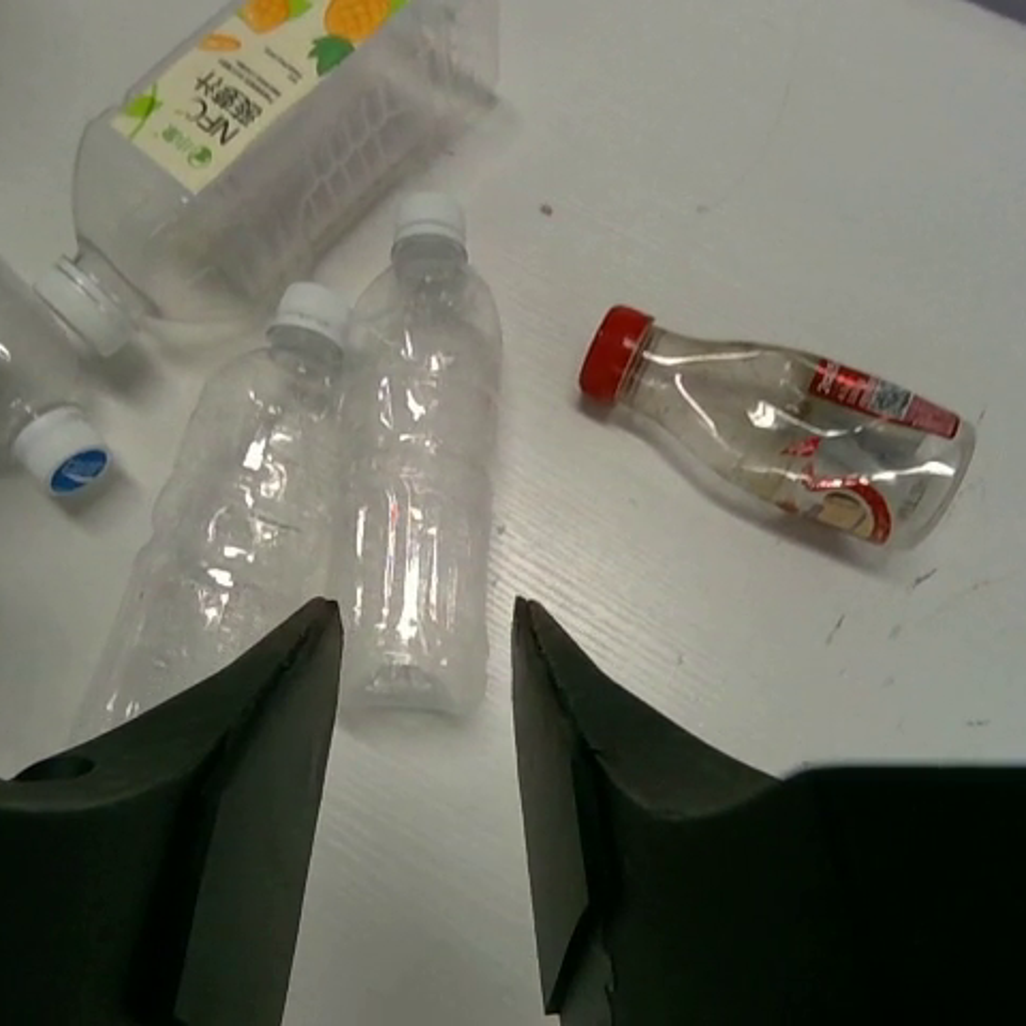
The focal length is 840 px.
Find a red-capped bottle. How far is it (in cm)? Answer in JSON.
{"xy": [781, 428], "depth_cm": 32.6}
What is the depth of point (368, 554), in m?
0.319
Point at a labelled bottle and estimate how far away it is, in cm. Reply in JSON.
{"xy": [278, 150], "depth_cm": 32.6}
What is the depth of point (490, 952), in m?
0.311
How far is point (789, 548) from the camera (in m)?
0.349
